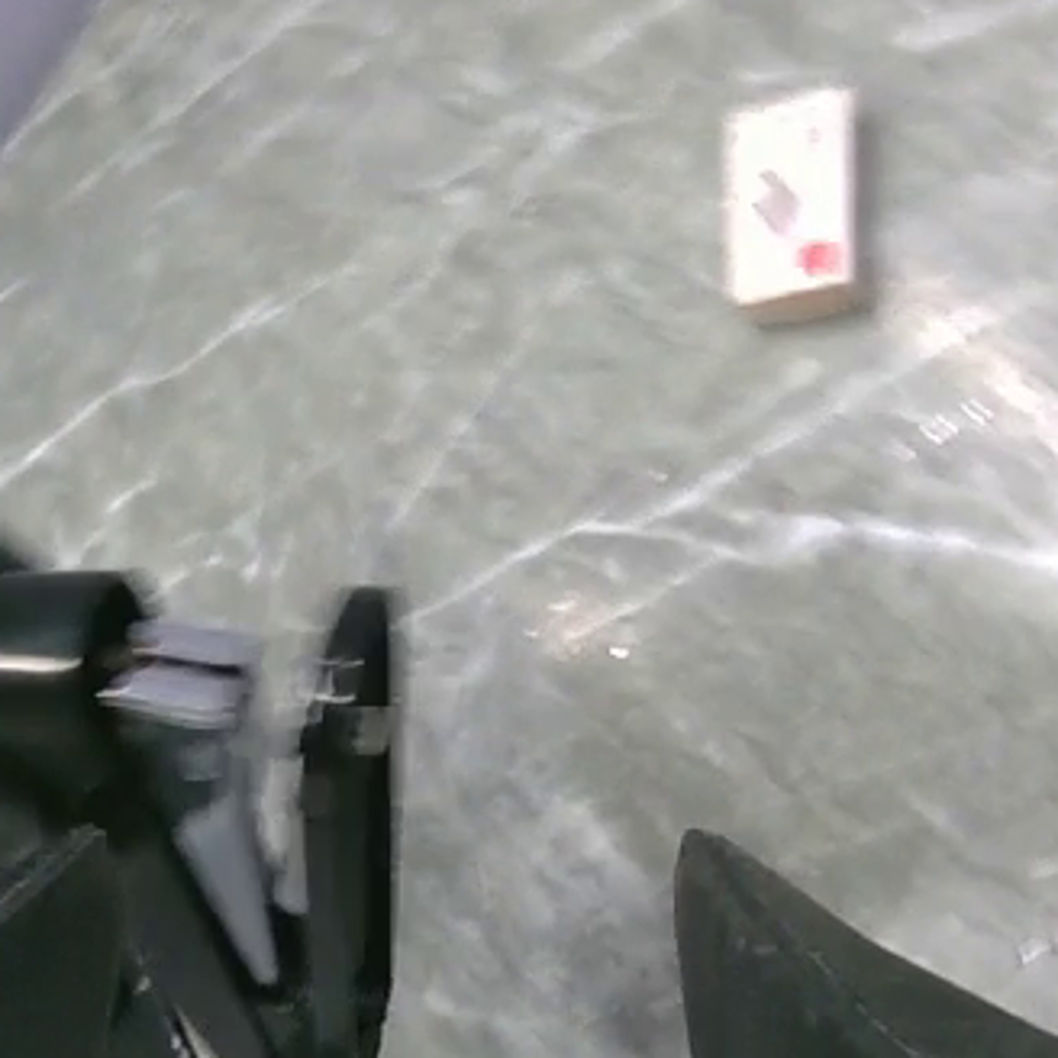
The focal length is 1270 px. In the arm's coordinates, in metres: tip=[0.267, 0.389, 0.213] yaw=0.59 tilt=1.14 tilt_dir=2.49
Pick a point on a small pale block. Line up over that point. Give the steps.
Small pale block: pixel (791, 246)
Going straight down, the gripper lands at: (895, 881)
Offset right in the image ~ -0.011 m
Offset up in the image ~ 0.160 m
Image right, in the arm's axes = (cos(yaw), sin(yaw)) = (cos(0.59), sin(0.59)) = (0.831, 0.556)
Image up, in the arm's axes = (-sin(yaw), cos(yaw)) = (-0.556, 0.831)
Move = offset right * image right + offset up * image up = -0.011 * (0.831, 0.556) + 0.160 * (-0.556, 0.831) = (-0.098, 0.127) m
Target = tip + move = (0.267, 0.389) + (-0.098, 0.127) = (0.169, 0.516) m
Length of the move = sqrt((-0.098)**2 + 0.127**2) = 0.160 m
Lined up before moving (within 0.02 m)? 0.160 >= 0.02, so no
